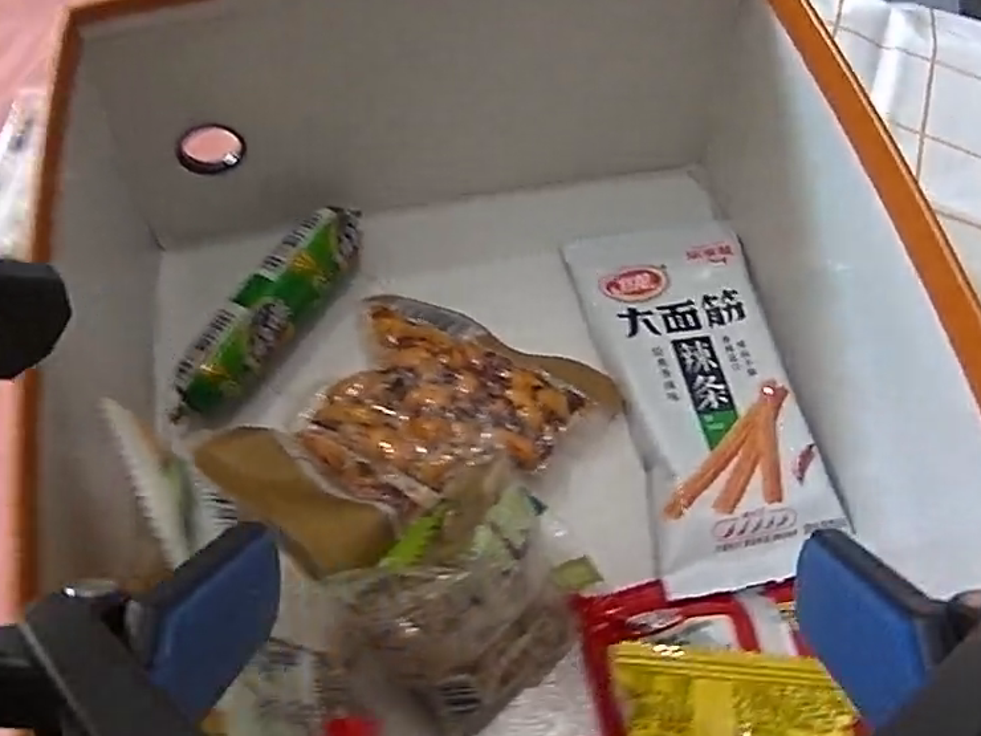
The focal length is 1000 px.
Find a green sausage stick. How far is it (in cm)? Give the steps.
Pixel: (268, 313)
Edge pixels: (173, 421), (355, 214)
Size in the image = √((355 - 173)² + (421 - 214)²) = 276 px
Actual size ≈ 9.3 cm
Depth = focal length · actual size / size in the image = 1000 · 9.3 / 276 = 33.7 cm
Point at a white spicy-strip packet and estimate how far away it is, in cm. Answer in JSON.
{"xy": [709, 403], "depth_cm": 32.2}
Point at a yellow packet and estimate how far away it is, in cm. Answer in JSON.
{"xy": [723, 722], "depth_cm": 23.1}
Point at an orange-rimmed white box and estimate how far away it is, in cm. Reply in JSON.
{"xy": [944, 271], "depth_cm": 22.8}
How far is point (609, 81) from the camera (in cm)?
32.6
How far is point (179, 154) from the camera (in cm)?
30.6
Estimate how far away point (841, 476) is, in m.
0.31
